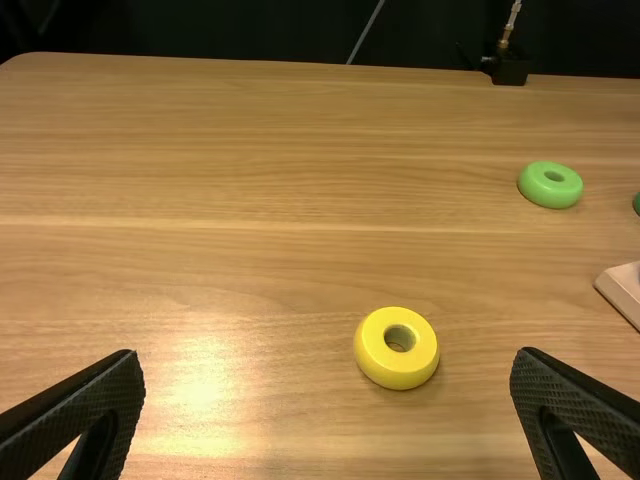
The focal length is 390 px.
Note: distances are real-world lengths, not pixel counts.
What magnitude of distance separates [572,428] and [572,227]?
0.317m

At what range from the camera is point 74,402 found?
0.214ft

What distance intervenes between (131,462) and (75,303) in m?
0.113

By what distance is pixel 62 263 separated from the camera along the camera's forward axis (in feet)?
0.888

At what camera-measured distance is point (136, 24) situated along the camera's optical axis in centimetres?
56.6

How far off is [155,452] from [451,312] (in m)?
0.189

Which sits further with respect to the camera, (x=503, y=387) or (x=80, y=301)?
(x=80, y=301)

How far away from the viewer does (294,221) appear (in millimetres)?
316

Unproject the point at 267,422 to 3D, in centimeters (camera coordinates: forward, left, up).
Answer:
(20.1, 2.9, -9.5)

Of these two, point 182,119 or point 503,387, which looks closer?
point 503,387

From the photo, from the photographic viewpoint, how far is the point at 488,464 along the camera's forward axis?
19.1 centimetres

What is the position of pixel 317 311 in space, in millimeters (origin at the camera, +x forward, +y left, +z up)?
(253, 4, -47)

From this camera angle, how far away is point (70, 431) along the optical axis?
0.200 feet

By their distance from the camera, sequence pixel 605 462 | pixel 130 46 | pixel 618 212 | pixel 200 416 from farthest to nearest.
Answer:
1. pixel 130 46
2. pixel 618 212
3. pixel 200 416
4. pixel 605 462

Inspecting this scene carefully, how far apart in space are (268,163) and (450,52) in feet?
1.309

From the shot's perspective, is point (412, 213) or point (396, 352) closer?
point (396, 352)

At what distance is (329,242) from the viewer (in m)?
0.300

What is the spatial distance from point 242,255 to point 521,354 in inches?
9.04

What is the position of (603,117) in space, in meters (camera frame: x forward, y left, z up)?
(0.486, -0.352, 0.152)

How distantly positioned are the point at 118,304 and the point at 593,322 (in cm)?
31.1

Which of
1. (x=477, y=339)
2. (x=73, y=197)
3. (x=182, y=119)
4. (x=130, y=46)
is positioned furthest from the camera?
(x=130, y=46)

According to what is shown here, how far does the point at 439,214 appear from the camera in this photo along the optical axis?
0.331 m

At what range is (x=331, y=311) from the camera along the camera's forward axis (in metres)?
0.254
